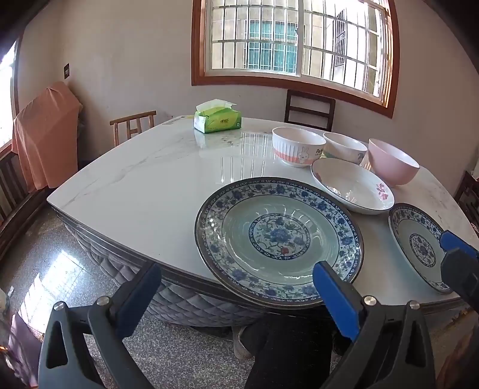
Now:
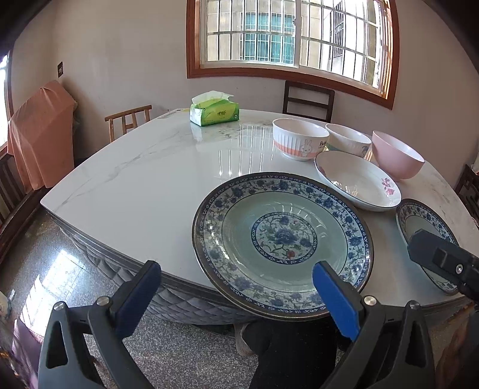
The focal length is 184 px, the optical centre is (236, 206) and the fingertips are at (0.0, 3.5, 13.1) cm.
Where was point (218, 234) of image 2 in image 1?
[219, 231]
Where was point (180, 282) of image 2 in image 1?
[182, 274]
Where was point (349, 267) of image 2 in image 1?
[340, 264]
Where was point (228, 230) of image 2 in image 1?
[228, 228]
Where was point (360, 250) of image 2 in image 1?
[351, 249]
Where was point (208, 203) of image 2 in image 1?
[209, 204]
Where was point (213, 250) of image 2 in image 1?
[214, 245]
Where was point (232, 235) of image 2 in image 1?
[231, 232]
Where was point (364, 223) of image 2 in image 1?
[355, 225]
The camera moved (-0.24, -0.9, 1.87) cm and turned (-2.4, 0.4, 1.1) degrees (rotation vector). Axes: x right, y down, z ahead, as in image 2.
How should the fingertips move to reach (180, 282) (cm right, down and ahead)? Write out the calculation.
Match in image 1: (182, 274)
Lens distortion: too large to triangulate
Depth ≈ 16.3 cm
Right of the camera ≈ -5.4 cm
Down from the camera ≈ 7.3 cm
Offset = (right, down, depth) − fingertips = (-5.4, 7.3, 16.3) − (0.0, 3.5, 13.1) = (-5.4, 3.8, 3.2) cm
Between the fingers? no
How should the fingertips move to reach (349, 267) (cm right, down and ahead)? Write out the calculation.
Match in image 1: (340, 264)
Lens distortion: too large to triangulate
Depth ≈ 15.1 cm
Right of the camera ≈ 11.3 cm
Down from the camera ≈ 6.1 cm
Offset = (right, down, depth) − fingertips = (11.3, 6.1, 15.1) − (0.0, 3.5, 13.1) = (11.3, 2.6, 2.0) cm
Between the fingers? no
